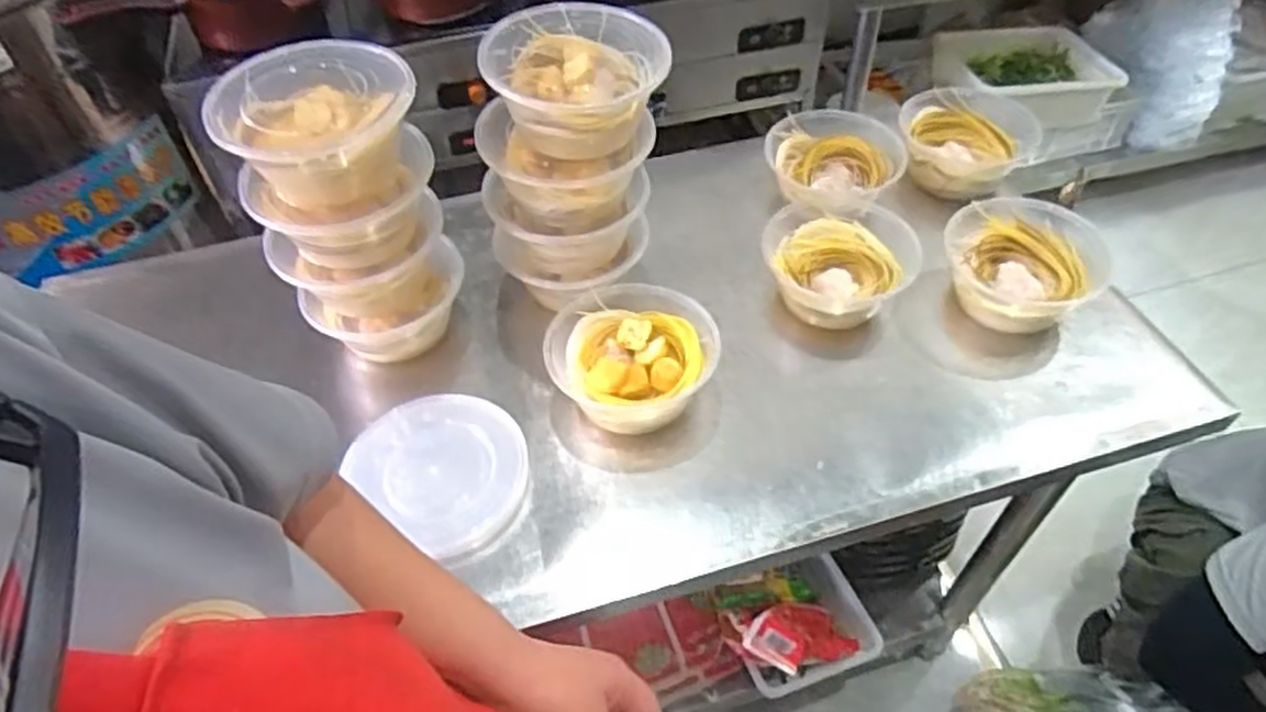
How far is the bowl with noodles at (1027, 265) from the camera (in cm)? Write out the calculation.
Endpoints: (948, 265), (1111, 265)
Actual size ≈ 18.3 cm
Size in the image = 1111 − 948 = 163 px
Focal length ≈ 800 px
Distance = focal length × actual size / size in the image = 800 × 18.3 / 163 = 89.8 cm
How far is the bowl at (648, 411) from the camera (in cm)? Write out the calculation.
Endpoints: (542, 356), (721, 356)
Actual size ≈ 18.2 cm
Size in the image = 721 − 542 = 179 px
Distance = focal length × actual size / size in the image = 800 × 18.2 / 179 = 81.3 cm
